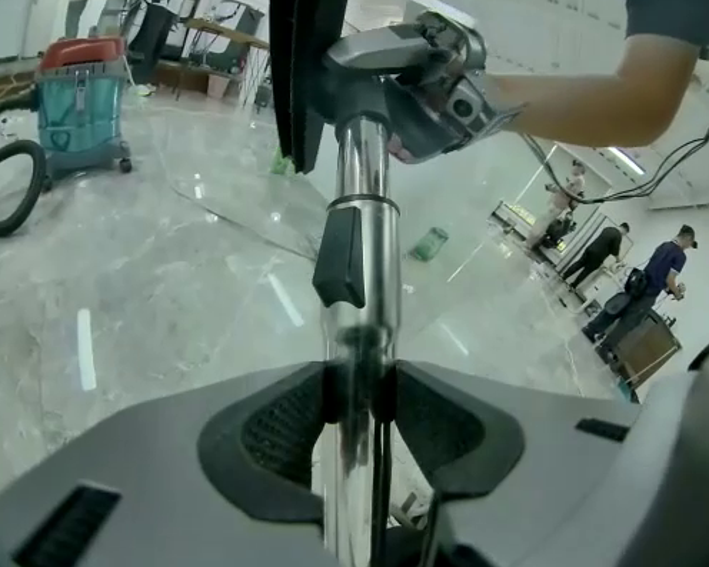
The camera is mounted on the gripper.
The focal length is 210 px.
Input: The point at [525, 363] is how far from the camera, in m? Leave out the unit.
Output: 0.729
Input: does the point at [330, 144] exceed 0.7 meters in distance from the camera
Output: yep
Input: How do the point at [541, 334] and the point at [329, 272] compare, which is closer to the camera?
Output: point at [329, 272]
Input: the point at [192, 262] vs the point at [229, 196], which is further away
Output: point at [229, 196]
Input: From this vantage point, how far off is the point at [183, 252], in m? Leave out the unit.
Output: 0.426
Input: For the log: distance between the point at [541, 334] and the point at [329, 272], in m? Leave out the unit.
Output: 1.424
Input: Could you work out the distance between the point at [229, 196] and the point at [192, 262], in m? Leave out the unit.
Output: 0.337
